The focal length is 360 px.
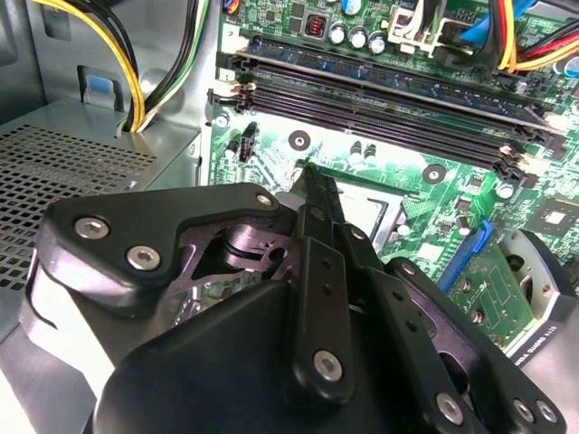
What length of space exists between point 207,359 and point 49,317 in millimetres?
36

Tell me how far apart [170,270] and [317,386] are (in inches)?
1.41

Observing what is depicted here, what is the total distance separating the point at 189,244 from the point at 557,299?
0.147 metres

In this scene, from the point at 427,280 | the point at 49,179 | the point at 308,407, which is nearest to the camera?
the point at 308,407

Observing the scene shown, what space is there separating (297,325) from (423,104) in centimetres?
13.9

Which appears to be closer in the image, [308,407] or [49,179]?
[308,407]

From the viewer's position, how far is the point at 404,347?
7.6 cm

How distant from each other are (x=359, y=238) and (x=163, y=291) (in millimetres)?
74

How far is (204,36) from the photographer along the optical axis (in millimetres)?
179

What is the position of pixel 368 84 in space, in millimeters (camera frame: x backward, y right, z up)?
(-144, 32, 53)

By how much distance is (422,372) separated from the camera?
71mm

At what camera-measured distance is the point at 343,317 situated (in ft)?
0.257

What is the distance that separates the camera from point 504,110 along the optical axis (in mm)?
147

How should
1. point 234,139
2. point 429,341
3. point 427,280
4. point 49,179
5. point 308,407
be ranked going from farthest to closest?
point 234,139 → point 49,179 → point 427,280 → point 429,341 → point 308,407

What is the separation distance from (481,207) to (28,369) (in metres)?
0.216

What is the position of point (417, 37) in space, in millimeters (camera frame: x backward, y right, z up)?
(-137, 50, 69)

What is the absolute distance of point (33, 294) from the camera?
0.074m

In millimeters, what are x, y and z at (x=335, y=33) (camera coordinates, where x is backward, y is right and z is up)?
(-153, 20, 78)

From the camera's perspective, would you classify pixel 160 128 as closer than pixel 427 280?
No

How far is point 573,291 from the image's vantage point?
0.479 feet

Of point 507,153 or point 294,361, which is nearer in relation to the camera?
point 294,361

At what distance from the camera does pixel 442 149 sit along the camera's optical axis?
0.598ft

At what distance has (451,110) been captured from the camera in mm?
170
